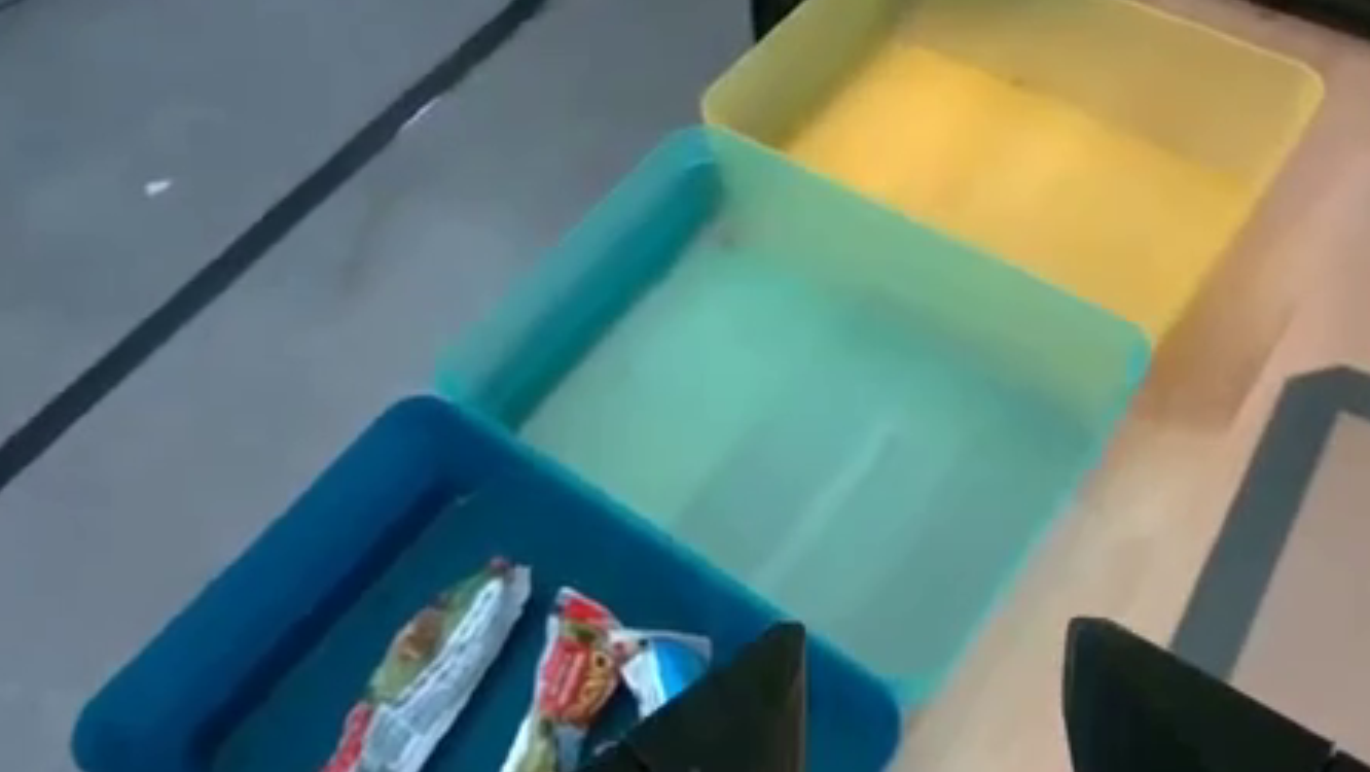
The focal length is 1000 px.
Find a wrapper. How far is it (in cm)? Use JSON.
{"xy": [445, 646], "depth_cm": 40.8}
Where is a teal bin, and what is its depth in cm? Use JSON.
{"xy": [822, 387], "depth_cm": 48.7}
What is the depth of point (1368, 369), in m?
0.47
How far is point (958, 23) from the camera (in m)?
0.58
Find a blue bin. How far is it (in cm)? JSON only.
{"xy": [205, 730], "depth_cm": 40.8}
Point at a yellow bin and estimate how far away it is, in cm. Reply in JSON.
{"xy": [1075, 128], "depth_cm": 55.9}
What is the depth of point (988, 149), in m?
0.56
